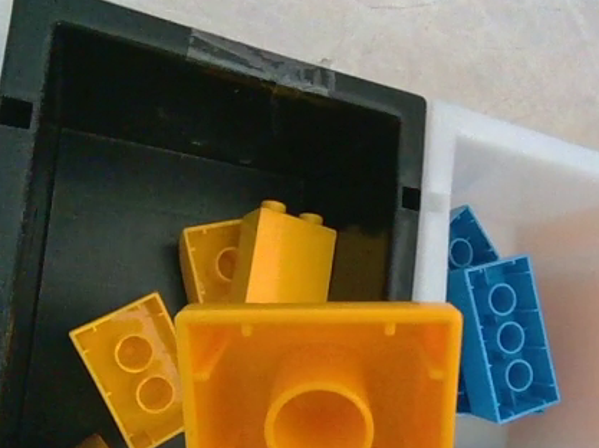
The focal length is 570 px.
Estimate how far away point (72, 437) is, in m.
0.202
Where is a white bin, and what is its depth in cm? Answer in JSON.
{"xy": [550, 200], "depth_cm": 24.0}
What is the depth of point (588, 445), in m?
0.240
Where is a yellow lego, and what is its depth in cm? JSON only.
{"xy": [127, 348], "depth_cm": 19.1}
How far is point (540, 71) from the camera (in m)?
0.311
